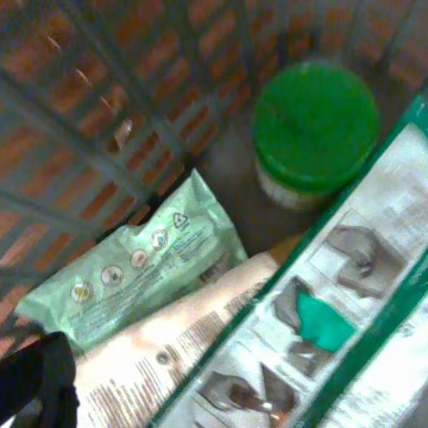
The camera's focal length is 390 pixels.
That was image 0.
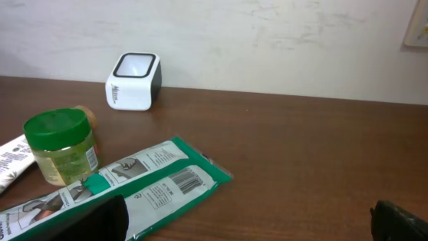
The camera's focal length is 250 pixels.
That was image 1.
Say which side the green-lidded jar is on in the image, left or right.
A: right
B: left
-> B
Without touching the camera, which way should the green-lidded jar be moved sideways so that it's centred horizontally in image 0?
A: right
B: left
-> B
